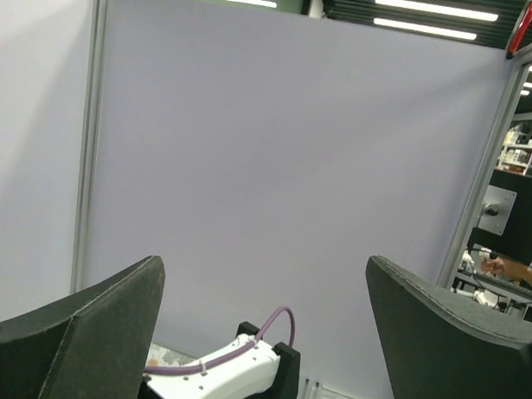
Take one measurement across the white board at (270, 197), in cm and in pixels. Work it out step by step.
Actual size ~ 99.2 cm
Endpoints: (96, 166), (454, 230)
Size in pixels = sqrt((454 - 96)**2 + (230 - 166)**2) = 364 px
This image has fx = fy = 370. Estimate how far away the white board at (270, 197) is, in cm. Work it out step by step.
Depth = focal length * actual size / size in pixels = 370 * 99.2 / 364 = 100.8 cm
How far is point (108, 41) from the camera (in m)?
1.01
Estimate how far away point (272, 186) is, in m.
0.97
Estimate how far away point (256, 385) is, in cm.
44.9
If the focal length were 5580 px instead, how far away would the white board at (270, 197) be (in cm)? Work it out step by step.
Depth = focal length * actual size / size in pixels = 5580 * 99.2 / 364 = 1520.7 cm
